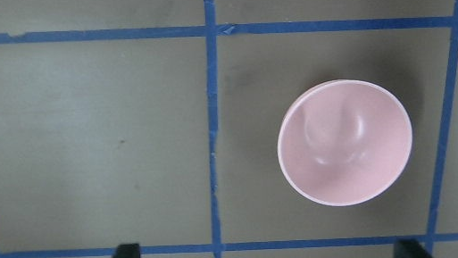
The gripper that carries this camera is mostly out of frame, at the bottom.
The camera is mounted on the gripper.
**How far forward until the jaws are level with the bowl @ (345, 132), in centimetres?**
That'd be 26.4 centimetres.

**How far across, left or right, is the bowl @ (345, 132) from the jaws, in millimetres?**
My estimate is 100 millimetres to the right.

